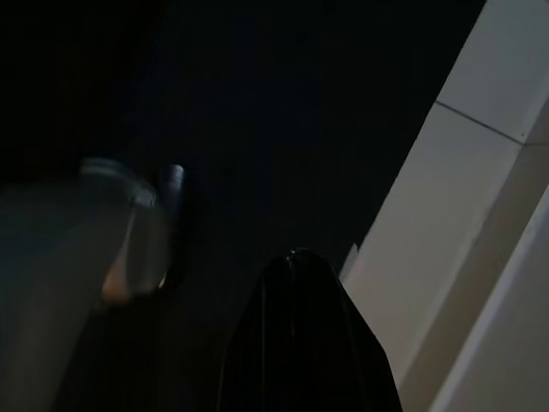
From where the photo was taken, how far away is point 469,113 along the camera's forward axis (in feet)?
2.302

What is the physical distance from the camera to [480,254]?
71.9cm

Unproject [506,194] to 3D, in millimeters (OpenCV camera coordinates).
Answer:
(395, -21, 722)

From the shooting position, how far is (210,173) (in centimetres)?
65.6

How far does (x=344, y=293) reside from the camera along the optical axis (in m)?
0.086

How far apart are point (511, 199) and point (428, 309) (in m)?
0.233

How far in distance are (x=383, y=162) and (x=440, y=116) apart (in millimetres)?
125

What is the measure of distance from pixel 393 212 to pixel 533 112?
29.9cm

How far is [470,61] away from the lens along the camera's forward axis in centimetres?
70.0

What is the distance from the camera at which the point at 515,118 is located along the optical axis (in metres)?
0.721

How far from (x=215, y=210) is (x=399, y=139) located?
0.321 meters

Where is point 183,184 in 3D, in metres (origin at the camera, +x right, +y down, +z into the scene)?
(-0.144, -0.034, 0.657)

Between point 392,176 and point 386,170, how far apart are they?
0.016 meters

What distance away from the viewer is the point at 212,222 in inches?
26.08

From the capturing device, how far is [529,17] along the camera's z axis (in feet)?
2.288

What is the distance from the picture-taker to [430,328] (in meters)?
0.745

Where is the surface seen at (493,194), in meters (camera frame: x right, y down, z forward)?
(0.380, -0.021, 0.737)

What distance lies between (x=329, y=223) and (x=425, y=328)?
0.262m
